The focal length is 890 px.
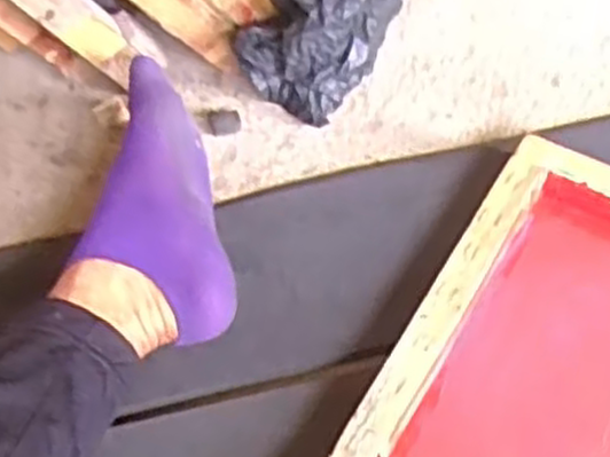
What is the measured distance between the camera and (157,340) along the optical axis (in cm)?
65.7

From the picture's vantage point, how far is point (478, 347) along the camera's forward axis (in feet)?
2.197

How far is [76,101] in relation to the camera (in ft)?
2.694

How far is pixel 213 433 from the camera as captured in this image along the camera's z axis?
633mm

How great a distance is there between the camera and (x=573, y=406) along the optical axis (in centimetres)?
64.6

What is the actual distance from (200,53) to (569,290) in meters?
0.376

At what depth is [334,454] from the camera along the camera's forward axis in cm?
60.3

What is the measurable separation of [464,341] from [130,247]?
26.0 centimetres

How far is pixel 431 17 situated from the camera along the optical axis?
2.802ft

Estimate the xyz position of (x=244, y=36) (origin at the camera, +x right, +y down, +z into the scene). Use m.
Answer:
(-0.050, -0.161, 0.741)

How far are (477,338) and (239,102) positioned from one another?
311 millimetres

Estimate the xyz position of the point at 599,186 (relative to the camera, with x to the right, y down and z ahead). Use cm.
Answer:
(23.1, -3.3, 68.6)

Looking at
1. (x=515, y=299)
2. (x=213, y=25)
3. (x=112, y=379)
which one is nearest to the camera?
(x=112, y=379)

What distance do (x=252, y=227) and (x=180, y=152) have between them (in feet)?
0.289

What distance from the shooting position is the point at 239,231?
72.6cm

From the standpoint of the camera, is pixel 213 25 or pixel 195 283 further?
pixel 213 25

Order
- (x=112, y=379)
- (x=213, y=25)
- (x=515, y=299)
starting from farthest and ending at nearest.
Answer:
(x=213, y=25) > (x=515, y=299) > (x=112, y=379)

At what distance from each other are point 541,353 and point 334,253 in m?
0.178

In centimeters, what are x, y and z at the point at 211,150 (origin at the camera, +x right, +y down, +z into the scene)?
(-8.2, -6.9, 79.0)

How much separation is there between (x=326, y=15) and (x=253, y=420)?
0.319 meters

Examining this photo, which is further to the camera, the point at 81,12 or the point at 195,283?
the point at 81,12

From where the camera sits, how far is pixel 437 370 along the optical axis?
0.658 m
